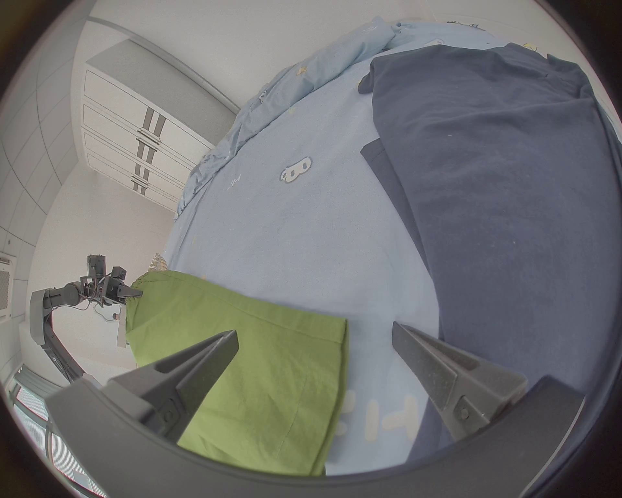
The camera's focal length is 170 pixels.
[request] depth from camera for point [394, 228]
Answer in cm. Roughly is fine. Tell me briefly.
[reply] Point [394, 228] appears at a camera distance of 10 centimeters.
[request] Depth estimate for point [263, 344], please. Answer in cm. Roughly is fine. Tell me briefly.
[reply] Looking through the camera, point [263, 344] is about 12 centimeters away.
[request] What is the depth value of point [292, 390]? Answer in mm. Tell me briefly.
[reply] The distance from the camera to point [292, 390] is 95 millimeters.
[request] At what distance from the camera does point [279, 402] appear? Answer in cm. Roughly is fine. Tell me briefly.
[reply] From the viewpoint of this photo, point [279, 402] is 9 centimeters away.
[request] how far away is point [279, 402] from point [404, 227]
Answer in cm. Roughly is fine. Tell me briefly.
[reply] A straight line from point [404, 227] to point [279, 402] would be 15 centimeters long.
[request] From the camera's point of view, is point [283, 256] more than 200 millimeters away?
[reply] no
